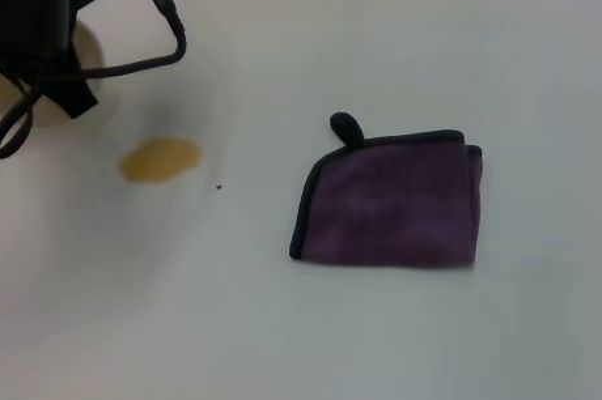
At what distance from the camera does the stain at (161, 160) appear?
approx. 60.9 centimetres
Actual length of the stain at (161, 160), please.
approx. 5.8 centimetres
